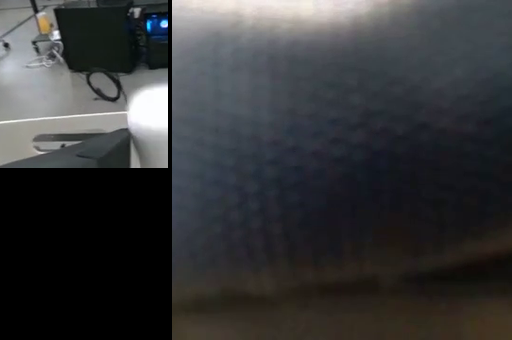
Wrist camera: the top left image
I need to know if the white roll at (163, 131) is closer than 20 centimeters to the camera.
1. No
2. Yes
2.
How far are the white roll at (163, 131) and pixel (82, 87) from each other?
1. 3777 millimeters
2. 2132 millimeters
2.
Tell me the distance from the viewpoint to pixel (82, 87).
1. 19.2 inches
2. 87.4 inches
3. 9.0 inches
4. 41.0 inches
2.
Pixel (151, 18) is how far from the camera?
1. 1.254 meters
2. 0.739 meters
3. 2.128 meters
3.
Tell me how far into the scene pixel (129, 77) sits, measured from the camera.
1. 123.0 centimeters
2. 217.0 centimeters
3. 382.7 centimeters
2.
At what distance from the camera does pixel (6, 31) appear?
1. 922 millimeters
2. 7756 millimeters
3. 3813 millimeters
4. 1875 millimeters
3.
